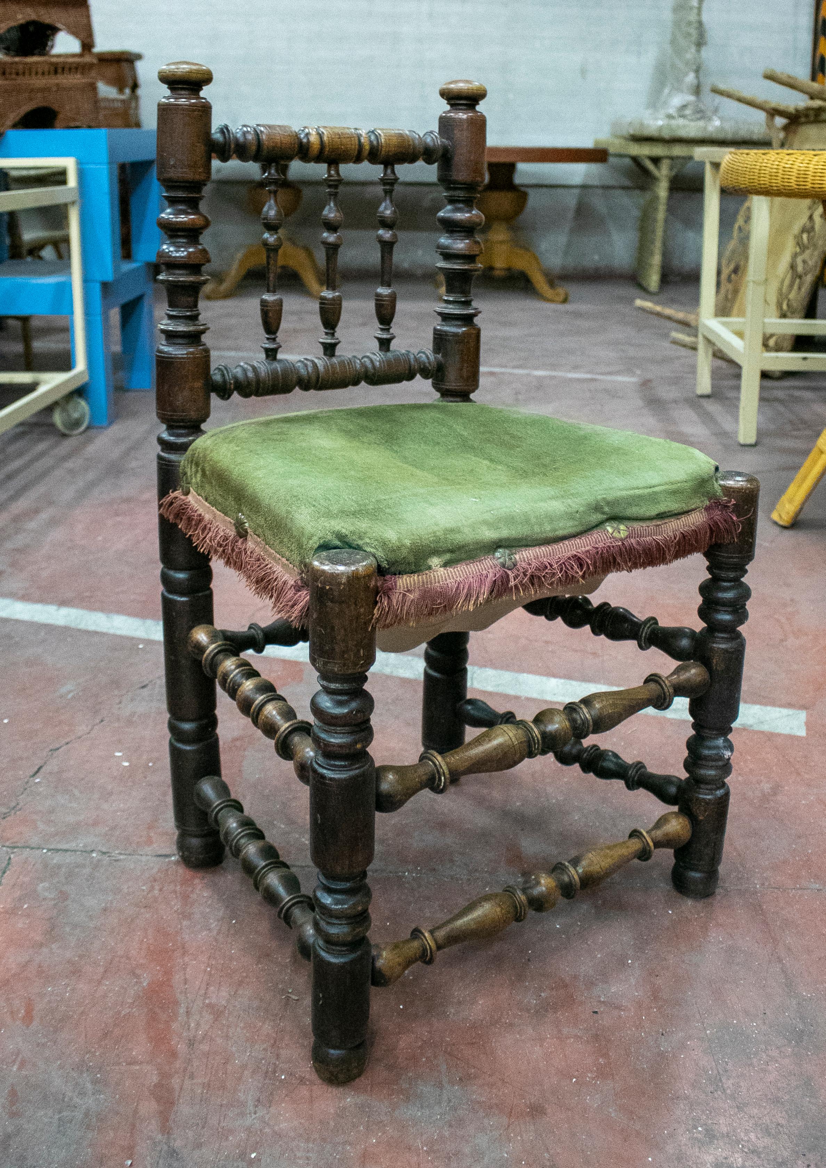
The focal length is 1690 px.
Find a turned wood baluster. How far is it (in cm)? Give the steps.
Location: (173, 446)
Endpoints: (179, 61), (191, 867)
Span in the image = √((191 − 179)² + (867 − 61)²) = 806 px
Physical span ≈ 79.9 cm
Depth = focal length × physical span ÷ span in the image = 1690 × 79.9 ÷ 806 = 167.5 cm
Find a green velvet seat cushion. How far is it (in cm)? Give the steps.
Location: (438, 483)
Endpoints: (181, 483), (714, 478)
Span in the image = √((714 − 181)² + (483 − 478)²) = 533 px
Physical span ≈ 49.7 cm
Depth = focal length × physical span ÷ span in the image = 1690 × 49.7 ÷ 533 = 157.6 cm
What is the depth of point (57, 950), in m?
1.685
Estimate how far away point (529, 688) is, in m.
2.242
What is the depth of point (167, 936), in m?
1.708
